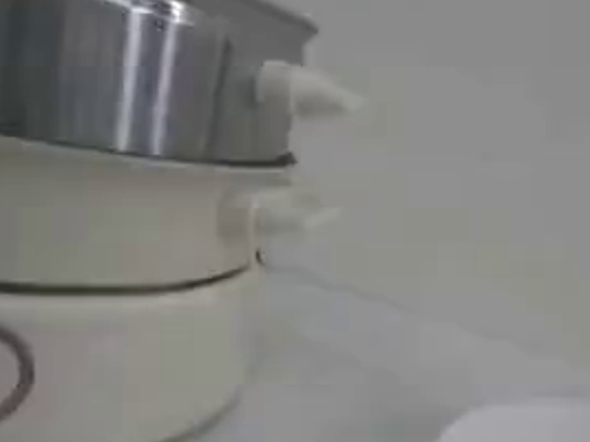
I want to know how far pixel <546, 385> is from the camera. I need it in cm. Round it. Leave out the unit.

59

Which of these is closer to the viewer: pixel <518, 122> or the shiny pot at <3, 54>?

shiny pot at <3, 54>

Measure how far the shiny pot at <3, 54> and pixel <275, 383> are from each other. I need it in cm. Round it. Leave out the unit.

27

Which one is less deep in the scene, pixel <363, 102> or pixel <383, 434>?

pixel <383, 434>

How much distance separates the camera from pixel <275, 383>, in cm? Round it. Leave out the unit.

49

